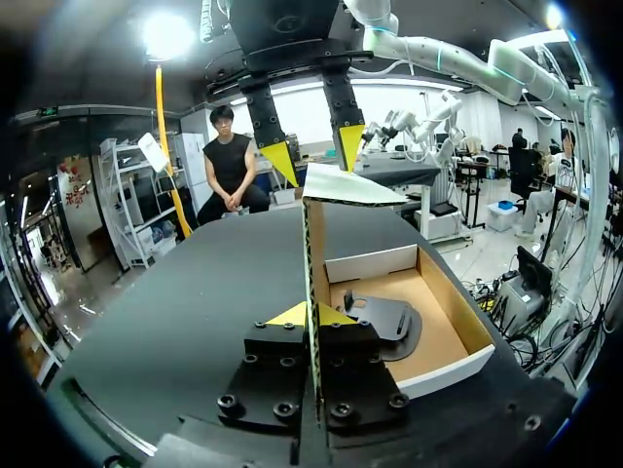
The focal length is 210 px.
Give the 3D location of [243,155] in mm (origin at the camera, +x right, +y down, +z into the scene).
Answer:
(-604, -642, 1644)

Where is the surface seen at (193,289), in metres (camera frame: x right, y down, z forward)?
(-0.222, 0.111, 0.323)

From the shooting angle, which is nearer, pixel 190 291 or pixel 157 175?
pixel 190 291

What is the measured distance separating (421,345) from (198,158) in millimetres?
4492

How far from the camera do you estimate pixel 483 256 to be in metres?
1.352

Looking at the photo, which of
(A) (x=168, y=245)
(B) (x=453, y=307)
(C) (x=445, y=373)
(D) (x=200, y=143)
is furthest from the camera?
(D) (x=200, y=143)

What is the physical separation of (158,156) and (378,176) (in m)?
1.307

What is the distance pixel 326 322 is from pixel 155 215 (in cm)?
343.1

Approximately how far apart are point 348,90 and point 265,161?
15.064ft

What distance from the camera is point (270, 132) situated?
5.20 inches

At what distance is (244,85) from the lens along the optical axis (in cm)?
12.1

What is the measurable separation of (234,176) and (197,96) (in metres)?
3.753

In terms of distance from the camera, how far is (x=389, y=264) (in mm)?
279

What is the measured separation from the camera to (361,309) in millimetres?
202

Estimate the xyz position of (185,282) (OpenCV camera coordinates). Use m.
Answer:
(-0.257, 0.107, 0.348)

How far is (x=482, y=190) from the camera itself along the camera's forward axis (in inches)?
118.94

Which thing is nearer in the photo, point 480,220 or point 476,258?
point 476,258

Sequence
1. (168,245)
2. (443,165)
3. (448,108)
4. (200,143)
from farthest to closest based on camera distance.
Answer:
(200,143) → (168,245) → (443,165) → (448,108)

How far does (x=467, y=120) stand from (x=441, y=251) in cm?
486.5

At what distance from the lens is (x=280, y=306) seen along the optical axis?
0.261 m

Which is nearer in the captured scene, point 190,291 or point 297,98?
point 190,291

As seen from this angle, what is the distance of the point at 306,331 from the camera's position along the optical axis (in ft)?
0.271

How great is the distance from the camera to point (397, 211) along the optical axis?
2.063 meters
